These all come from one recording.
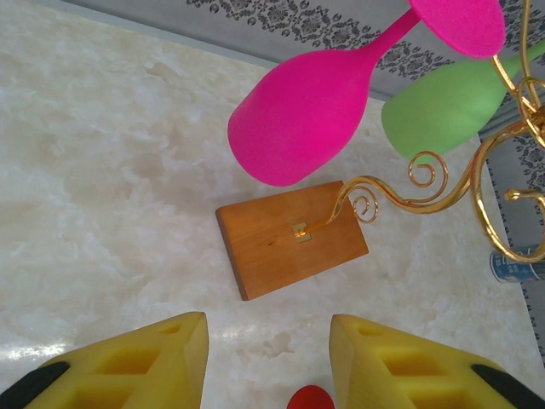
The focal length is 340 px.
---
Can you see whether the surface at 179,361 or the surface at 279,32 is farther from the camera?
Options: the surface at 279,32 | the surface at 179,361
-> the surface at 279,32
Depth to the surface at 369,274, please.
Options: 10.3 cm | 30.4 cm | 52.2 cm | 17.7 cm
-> 52.2 cm
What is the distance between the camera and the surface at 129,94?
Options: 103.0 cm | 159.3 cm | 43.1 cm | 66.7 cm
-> 43.1 cm
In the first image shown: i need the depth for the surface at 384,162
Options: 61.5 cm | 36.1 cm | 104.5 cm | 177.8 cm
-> 61.5 cm
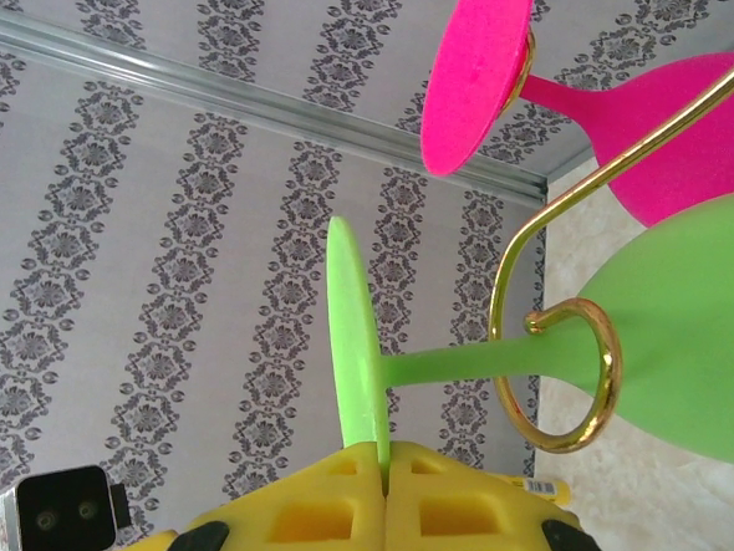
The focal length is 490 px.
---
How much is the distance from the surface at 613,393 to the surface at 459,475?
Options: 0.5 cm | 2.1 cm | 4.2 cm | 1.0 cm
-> 4.2 cm
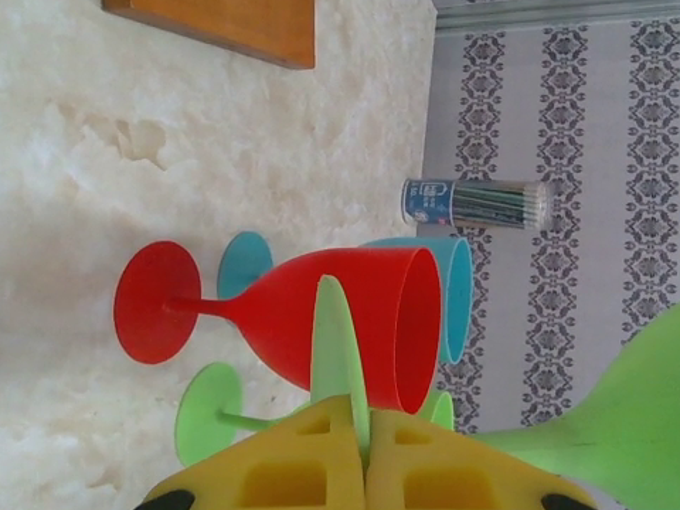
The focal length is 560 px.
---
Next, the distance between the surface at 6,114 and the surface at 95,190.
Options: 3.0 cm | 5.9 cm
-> 5.9 cm
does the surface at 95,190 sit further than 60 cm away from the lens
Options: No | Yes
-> No
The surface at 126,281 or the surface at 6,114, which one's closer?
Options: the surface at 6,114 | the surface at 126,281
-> the surface at 6,114
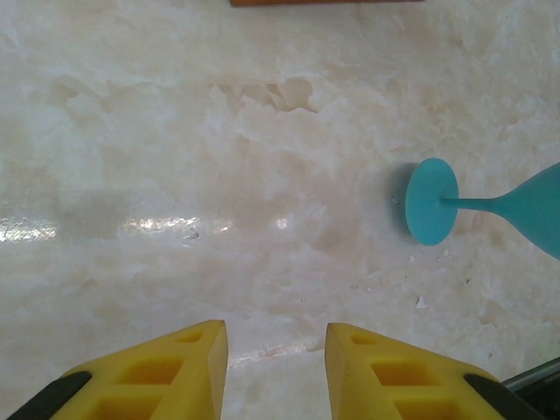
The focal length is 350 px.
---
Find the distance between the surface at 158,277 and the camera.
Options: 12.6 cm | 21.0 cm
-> 21.0 cm
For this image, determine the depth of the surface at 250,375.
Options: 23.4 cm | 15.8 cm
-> 23.4 cm
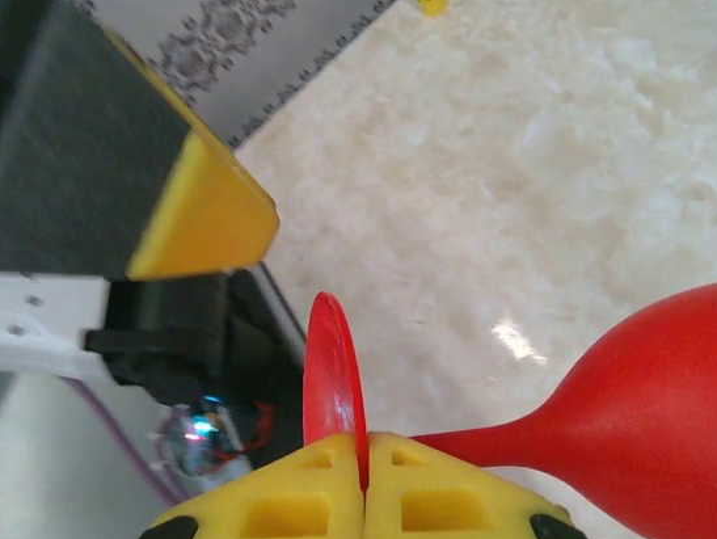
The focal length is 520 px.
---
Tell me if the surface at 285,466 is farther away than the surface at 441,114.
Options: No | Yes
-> No
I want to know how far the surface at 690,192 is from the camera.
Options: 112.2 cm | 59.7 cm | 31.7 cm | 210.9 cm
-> 31.7 cm
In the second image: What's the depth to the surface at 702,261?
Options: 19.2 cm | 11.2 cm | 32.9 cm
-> 11.2 cm
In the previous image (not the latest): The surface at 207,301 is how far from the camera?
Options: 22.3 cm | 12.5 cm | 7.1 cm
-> 22.3 cm
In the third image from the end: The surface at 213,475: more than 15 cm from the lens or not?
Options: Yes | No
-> No
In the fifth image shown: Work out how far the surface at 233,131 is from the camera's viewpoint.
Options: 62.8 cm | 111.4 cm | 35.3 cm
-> 62.8 cm
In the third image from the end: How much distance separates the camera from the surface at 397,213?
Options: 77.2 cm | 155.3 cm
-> 77.2 cm
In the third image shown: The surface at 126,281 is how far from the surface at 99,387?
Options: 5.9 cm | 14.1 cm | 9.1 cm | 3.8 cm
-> 5.9 cm
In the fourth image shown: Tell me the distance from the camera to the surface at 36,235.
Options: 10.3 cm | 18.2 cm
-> 18.2 cm
